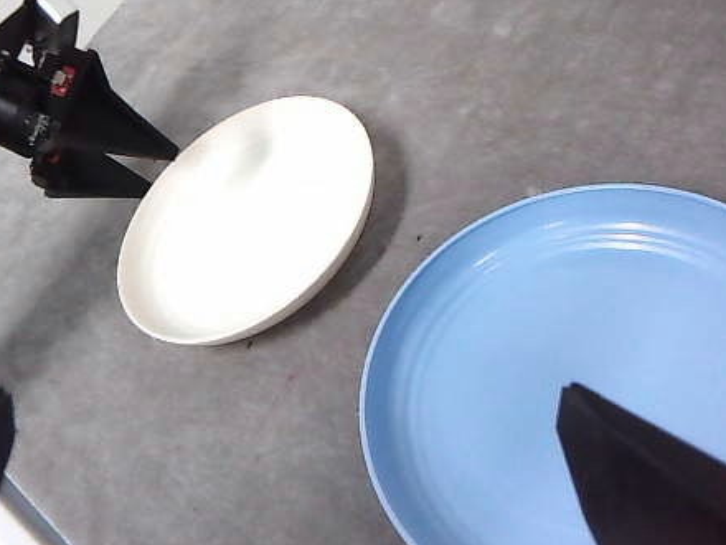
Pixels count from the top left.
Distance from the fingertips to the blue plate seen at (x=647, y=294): 0.272 meters.
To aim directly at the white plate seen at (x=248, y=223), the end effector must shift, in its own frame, down.
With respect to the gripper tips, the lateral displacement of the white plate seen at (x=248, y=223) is 0.026 meters left.
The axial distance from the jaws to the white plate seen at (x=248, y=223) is 0.378 meters.
